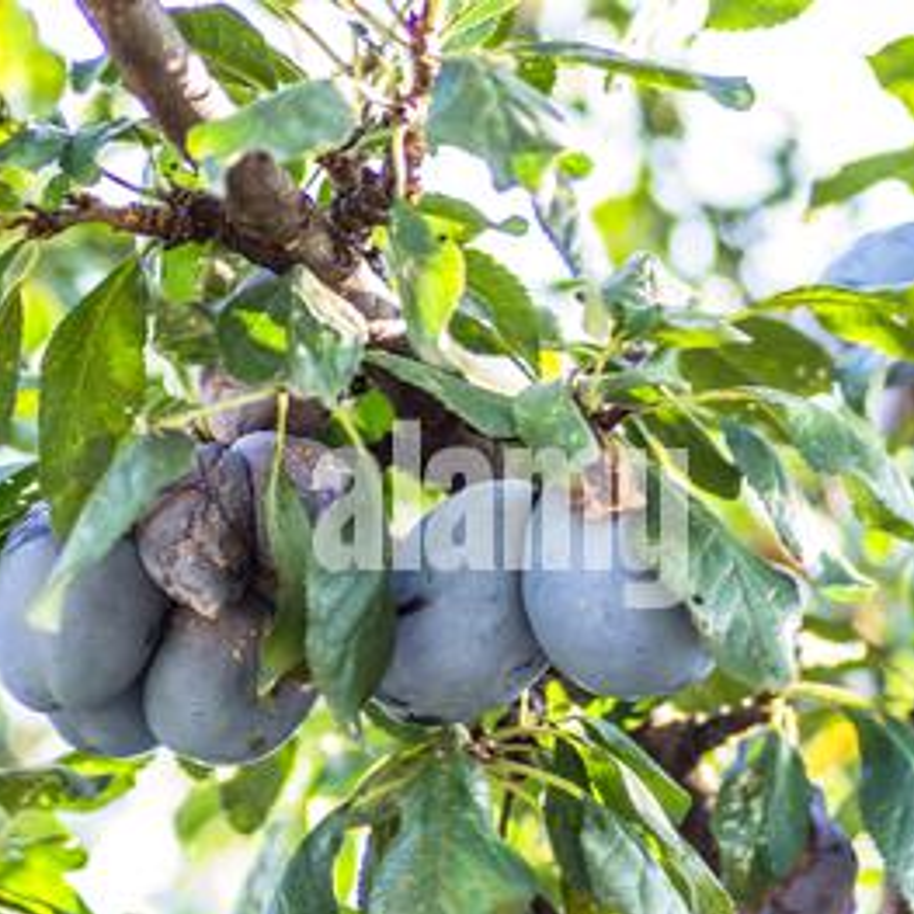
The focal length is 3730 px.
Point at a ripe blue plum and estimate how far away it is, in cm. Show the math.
Location: (460, 609)
Edge pixels: (439, 721), (484, 484)
Size in pixels = √((484 - 439)² + (721 - 484)²) = 241 px
Actual size ≈ 4.4 cm
Depth = focal length × actual size / size in pixels = 3730 × 4.4 / 241 = 68.1 cm
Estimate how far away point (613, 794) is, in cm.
73.5
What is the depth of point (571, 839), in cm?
71.3
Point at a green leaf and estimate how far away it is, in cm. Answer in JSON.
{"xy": [905, 324], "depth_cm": 75.0}
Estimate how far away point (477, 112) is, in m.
0.642
